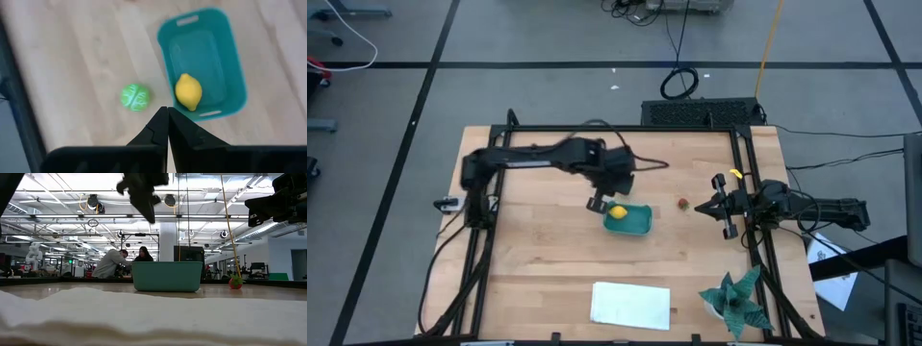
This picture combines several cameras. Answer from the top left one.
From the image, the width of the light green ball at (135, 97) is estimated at 2.0 inches.
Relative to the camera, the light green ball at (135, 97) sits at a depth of 10.2 inches.
